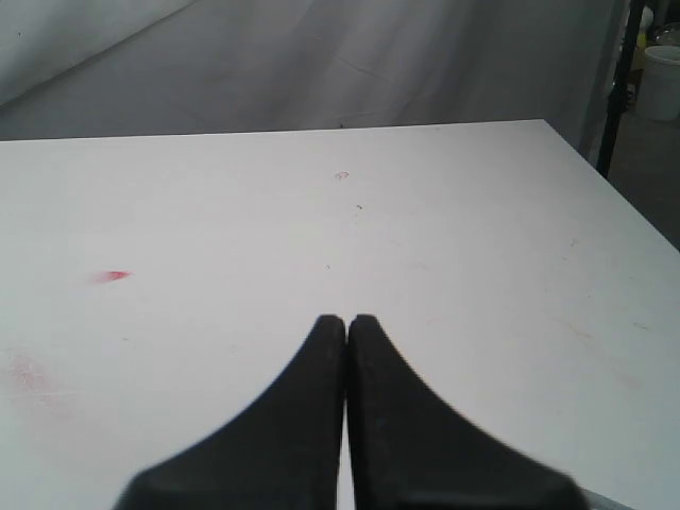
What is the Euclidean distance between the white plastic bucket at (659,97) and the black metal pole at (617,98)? approx. 186.6 cm
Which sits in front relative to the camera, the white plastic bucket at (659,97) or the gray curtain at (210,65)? the gray curtain
